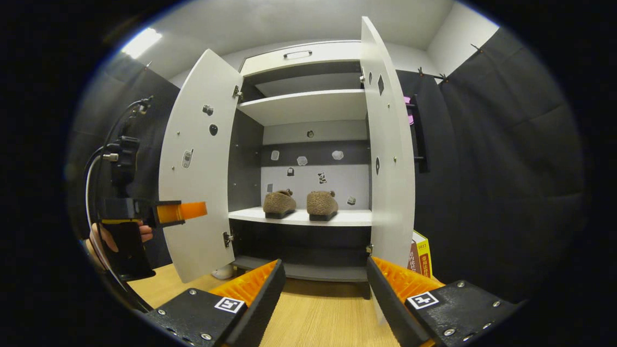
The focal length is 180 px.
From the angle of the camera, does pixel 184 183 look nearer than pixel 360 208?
Yes

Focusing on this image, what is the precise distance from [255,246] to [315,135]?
631mm

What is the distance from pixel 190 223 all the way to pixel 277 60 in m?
0.701

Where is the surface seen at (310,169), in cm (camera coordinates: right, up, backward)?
(1.1, 2.2, -78.1)

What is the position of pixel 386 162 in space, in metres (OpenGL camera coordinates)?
(0.142, 0.024, -0.292)

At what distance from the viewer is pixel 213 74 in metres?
0.404

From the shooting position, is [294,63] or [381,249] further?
[294,63]

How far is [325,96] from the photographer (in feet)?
1.694

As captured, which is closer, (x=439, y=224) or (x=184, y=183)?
(x=184, y=183)

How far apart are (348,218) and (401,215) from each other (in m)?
0.315

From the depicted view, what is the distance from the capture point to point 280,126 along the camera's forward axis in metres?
0.820

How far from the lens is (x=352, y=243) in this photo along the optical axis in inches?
27.09

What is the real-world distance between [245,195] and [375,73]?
0.644 meters

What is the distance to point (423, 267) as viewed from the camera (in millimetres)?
386

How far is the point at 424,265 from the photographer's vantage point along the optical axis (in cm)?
38.7

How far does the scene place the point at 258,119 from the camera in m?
0.717

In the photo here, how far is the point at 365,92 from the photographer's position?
1.527 ft

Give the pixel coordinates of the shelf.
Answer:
(354, 217)
